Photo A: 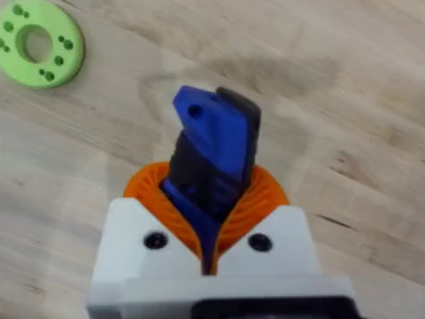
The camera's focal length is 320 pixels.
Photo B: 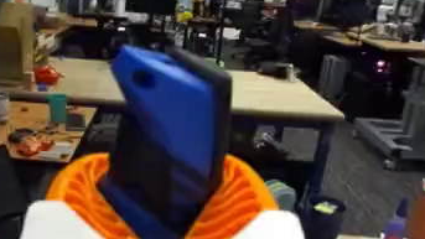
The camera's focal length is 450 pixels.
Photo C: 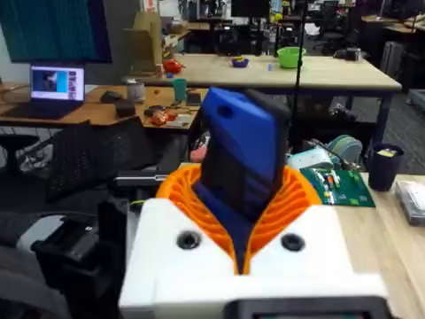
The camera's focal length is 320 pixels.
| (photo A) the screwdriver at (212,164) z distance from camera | 16.8 cm |
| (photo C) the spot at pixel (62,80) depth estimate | 178.7 cm |
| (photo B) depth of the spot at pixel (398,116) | 489.6 cm |
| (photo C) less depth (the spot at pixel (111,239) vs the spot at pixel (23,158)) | the spot at pixel (111,239) |
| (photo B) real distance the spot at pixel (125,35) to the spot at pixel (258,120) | 122.0 cm |
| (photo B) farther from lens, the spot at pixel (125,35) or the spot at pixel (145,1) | the spot at pixel (145,1) |
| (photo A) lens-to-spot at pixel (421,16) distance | 36.6 cm |
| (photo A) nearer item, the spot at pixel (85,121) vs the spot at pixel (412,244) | the spot at pixel (85,121) |
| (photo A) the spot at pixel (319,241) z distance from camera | 42.2 cm |
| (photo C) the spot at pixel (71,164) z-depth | 93.0 cm |
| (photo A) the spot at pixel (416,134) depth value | 40.0 cm |
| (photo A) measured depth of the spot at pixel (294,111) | 38.0 cm |
